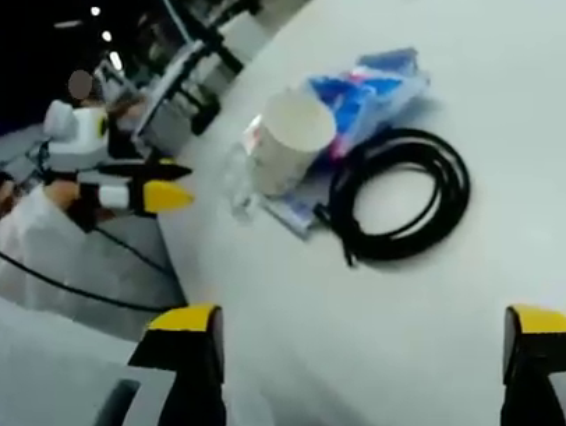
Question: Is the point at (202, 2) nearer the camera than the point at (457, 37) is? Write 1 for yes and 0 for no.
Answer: 0

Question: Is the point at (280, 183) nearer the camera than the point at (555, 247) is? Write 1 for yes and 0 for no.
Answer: 0

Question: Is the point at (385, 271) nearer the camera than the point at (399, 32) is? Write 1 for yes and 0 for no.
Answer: 1

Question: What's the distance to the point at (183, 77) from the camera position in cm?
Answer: Its depth is about 66.5 cm.

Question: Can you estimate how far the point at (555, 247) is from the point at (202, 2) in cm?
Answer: It's about 554.4 cm.

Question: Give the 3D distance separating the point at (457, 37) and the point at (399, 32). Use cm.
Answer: The distance is about 10.4 cm.

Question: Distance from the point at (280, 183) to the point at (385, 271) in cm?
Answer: My estimate is 12.0 cm.

